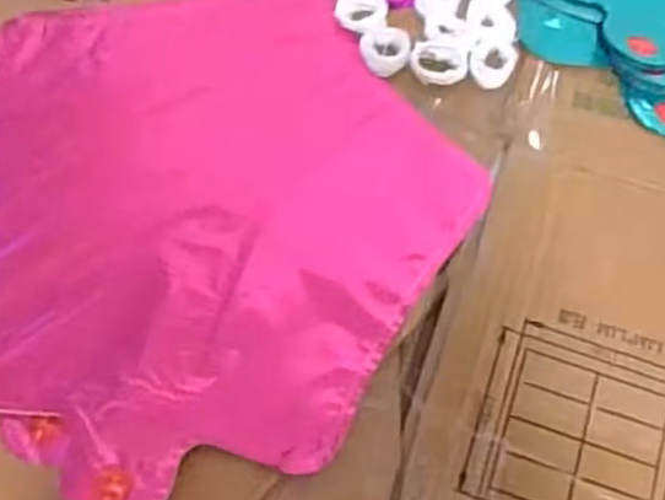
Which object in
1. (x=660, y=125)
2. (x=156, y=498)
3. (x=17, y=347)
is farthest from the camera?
(x=660, y=125)

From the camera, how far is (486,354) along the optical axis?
1.145ft

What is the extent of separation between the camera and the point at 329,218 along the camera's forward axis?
1.225 feet

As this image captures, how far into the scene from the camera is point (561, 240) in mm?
370

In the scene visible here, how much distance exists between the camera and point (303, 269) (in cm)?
36.3

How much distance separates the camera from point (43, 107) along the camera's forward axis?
1.338 ft

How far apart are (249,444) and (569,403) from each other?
0.136 metres

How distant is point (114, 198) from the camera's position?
38.7 cm

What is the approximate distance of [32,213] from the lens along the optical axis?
0.385 m

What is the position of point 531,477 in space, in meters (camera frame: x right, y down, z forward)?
(0.082, 0.093, 0.328)

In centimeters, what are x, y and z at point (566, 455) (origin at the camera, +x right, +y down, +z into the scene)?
(9.8, 8.5, 33.2)

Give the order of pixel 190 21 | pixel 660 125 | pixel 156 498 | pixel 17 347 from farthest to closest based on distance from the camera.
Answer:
pixel 190 21 > pixel 660 125 > pixel 17 347 > pixel 156 498

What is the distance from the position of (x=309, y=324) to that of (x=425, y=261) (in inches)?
2.35

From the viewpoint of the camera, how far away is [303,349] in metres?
0.347

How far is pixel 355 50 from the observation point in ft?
1.358

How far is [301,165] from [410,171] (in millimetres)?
53

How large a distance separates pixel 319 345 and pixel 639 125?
19.8 centimetres

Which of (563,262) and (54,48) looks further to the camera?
(54,48)

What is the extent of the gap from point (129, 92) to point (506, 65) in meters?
0.194

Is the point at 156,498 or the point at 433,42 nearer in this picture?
the point at 156,498

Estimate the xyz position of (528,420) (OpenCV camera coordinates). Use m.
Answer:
(0.083, 0.072, 0.338)

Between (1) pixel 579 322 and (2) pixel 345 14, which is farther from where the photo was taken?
(2) pixel 345 14

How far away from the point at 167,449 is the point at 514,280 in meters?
0.166
